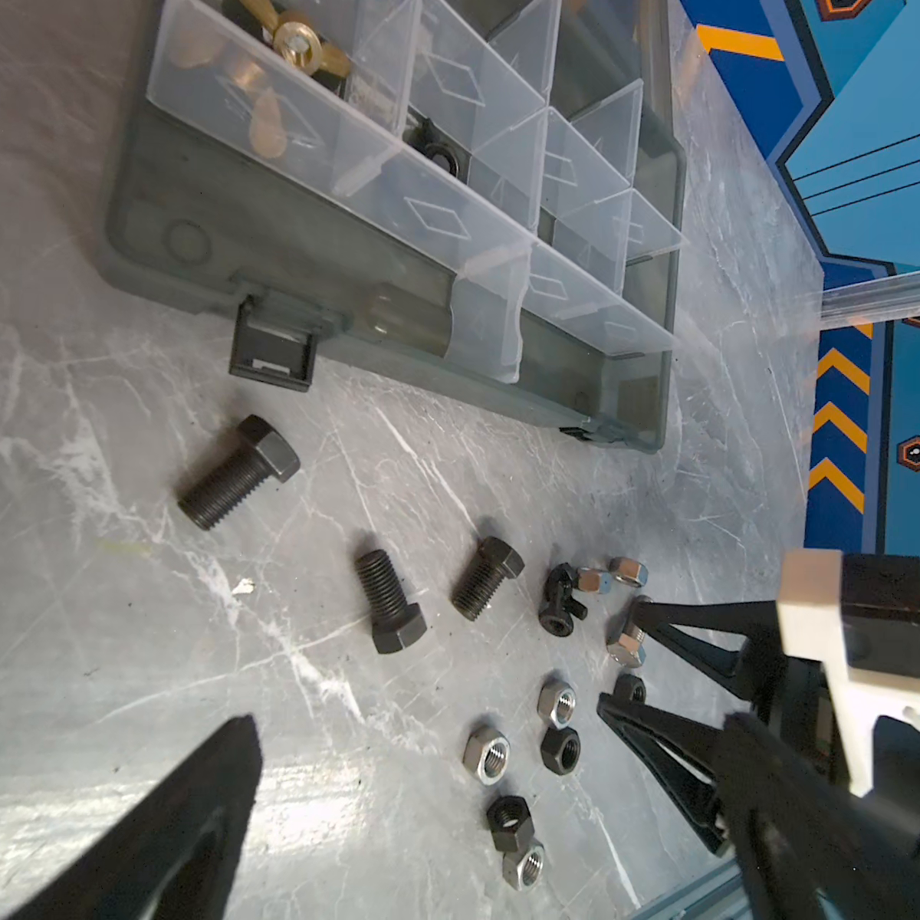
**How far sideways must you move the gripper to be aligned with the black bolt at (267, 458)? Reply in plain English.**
My estimate is 7.9 cm to the left.

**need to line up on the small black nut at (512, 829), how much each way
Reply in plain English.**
Jog 1.4 cm to the right and 21.5 cm down.

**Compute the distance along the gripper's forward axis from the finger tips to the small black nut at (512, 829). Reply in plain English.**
10.6 cm in the pointing direction.

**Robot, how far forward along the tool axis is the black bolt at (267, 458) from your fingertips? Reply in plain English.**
10.6 cm forward.

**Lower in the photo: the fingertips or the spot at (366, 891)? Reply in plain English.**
The spot at (366, 891) is lower in the photo.

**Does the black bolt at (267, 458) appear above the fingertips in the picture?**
Yes.

